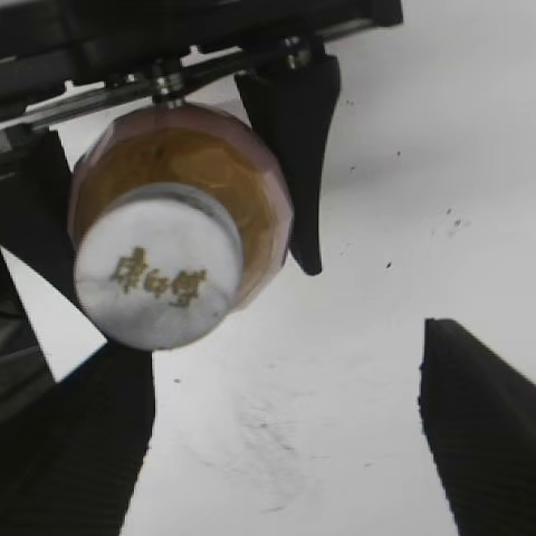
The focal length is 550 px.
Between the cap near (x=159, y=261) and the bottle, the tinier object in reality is the cap.
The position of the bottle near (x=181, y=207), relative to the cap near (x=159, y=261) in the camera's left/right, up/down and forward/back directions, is 0 centimeters to the right, 1 centimeter up and 0 centimeters back.
